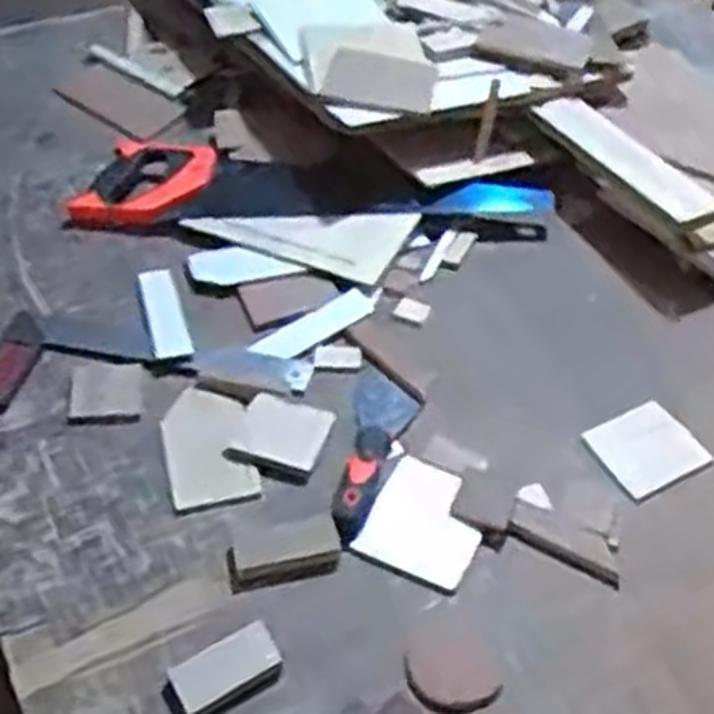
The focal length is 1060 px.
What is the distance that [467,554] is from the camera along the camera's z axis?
0.89m

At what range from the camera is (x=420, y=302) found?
1.08 m

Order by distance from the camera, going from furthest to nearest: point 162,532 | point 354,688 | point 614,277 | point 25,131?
point 25,131
point 614,277
point 162,532
point 354,688

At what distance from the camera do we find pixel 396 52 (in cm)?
118.0

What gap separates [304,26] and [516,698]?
0.79m

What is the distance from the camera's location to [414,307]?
1080 millimetres

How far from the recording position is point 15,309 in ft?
3.42

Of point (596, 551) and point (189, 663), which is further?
point (596, 551)

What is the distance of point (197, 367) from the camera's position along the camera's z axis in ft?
3.31

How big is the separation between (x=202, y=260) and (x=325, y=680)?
484 mm

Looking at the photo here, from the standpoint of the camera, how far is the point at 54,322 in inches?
40.95

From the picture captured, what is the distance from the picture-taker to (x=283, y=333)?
3.434 feet

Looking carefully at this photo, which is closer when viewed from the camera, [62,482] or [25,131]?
[62,482]

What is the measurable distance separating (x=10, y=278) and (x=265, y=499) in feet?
1.23

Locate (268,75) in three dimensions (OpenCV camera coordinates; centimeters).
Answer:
(-10.5, -33.7, 125.3)

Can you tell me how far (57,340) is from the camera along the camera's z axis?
3.372 ft

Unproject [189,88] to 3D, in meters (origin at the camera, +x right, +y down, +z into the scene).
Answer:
(-0.209, -0.336, 1.313)

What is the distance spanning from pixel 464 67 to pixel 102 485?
2.023 feet

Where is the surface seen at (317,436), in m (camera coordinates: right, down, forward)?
(-0.035, 0.072, 0.964)

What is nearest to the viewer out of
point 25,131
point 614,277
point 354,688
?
point 354,688

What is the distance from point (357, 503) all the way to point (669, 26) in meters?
0.90

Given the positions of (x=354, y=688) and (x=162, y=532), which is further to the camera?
(x=162, y=532)

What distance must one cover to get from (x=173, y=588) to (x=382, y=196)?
1.602 ft
